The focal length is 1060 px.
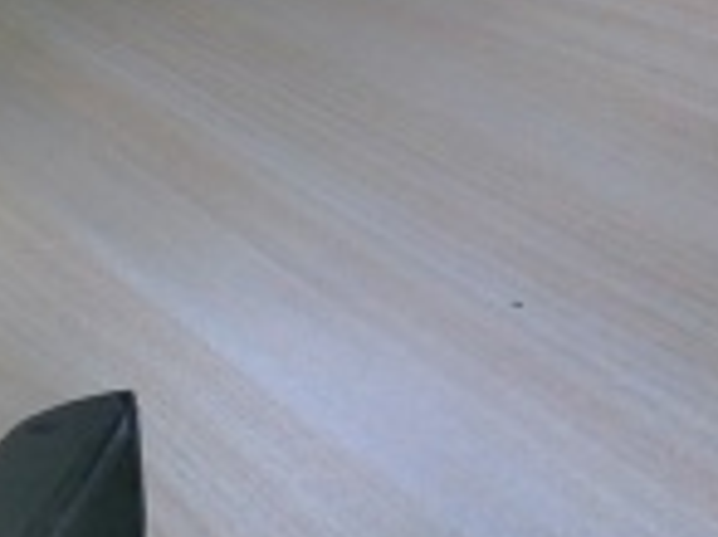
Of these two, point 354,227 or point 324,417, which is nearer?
point 324,417

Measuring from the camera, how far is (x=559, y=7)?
0.665 feet

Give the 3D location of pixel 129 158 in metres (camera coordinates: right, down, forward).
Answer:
(-0.044, -0.021, 0.211)

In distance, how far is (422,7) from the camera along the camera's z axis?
21.4 centimetres

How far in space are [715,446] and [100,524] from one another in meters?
0.088

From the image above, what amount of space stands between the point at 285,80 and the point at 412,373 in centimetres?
7.6

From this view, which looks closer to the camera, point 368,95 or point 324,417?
point 324,417

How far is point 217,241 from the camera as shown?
190 millimetres

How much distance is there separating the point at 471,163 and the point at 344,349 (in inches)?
1.60

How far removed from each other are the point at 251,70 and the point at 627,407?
0.353ft

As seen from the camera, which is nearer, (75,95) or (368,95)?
(368,95)

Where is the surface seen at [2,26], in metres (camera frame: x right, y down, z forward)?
(-0.081, -0.055, 0.253)

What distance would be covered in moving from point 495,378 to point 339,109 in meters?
0.069

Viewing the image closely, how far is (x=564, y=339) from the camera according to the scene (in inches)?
6.19

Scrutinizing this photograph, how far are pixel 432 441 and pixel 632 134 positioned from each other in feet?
0.209

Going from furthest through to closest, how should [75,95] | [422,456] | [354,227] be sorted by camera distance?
[75,95] > [354,227] > [422,456]

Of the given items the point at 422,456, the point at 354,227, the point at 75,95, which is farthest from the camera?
the point at 75,95

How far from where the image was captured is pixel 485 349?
0.160 meters

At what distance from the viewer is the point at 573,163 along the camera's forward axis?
17.8cm

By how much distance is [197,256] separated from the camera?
0.189 meters

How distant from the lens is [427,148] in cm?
18.9

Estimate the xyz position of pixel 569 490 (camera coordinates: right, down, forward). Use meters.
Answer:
(0.029, 0.030, 0.142)

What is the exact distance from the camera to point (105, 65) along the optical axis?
0.760 feet
